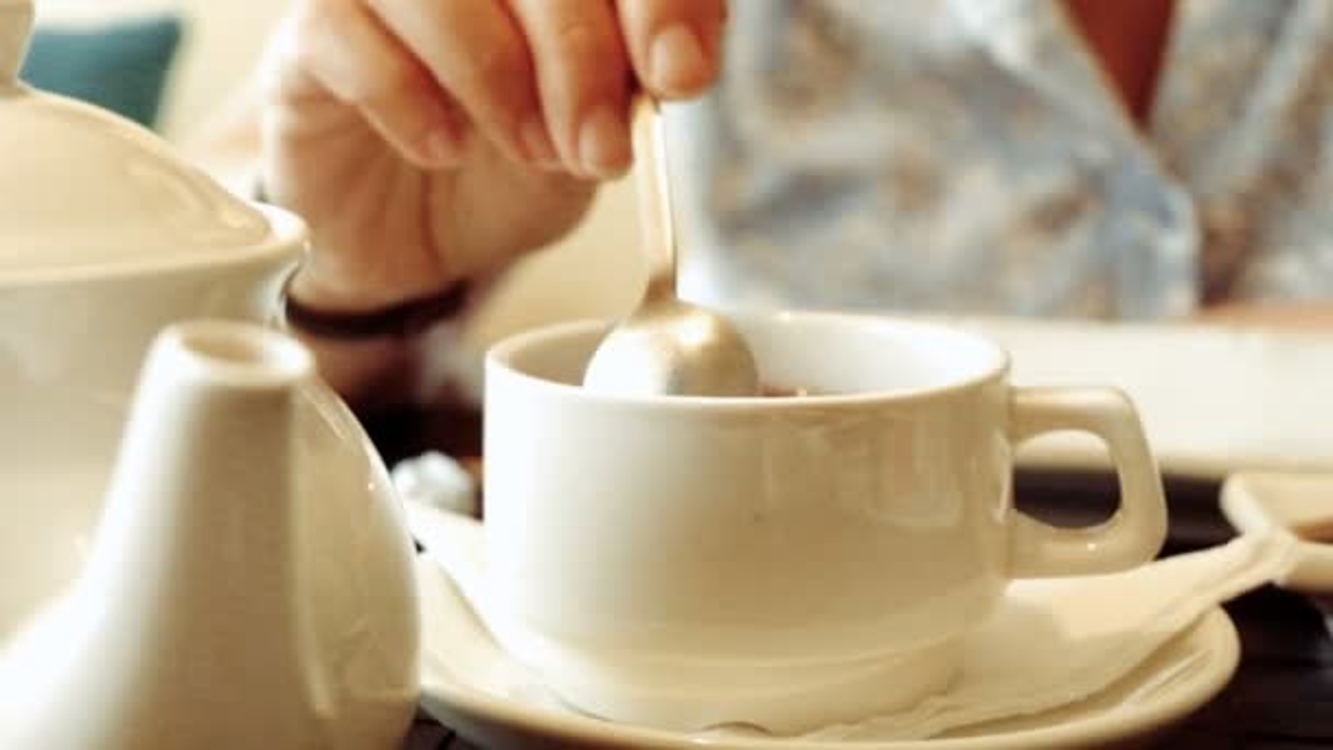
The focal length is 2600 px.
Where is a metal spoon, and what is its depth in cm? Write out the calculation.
Location: (661, 314)
Edge pixels: (639, 97), (680, 393)
Apparent size = sqrt((680 - 639)^2 + (393 - 97)^2) = 299 px
Actual size ≈ 5.0 cm
Distance from the camera = focal length * actual size / apparent size = 2600 * 5.0 / 299 = 43.5 cm
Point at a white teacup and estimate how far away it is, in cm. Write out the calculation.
Location: (781, 518)
Edge pixels: (492, 551), (1156, 479)
Apparent size = sqrt((1156 - 492)^2 + (551 - 479)^2) = 668 px
Actual size ≈ 10.3 cm
Distance from the camera = focal length * actual size / apparent size = 2600 * 10.3 / 668 = 40.1 cm
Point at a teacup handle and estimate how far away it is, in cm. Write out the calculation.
Location: (1130, 468)
Edge pixels: (1081, 389), (1097, 571)
Apparent size = sqrt((1097 - 1081)^2 + (571 - 389)^2) = 183 px
Actual size ≈ 3.0 cm
Distance from the camera = focal length * actual size / apparent size = 2600 * 3.0 / 183 = 42.6 cm
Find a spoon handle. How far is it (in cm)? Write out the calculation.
Location: (654, 198)
Edge pixels: (645, 95), (663, 297)
Apparent size = sqrt((663 - 645)^2 + (297 - 95)^2) = 203 px
Actual size ≈ 3.7 cm
Distance from the camera = focal length * actual size / apparent size = 2600 * 3.7 / 203 = 47.4 cm
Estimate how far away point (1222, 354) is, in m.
0.658
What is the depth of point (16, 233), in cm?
32.8
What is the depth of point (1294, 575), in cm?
45.0
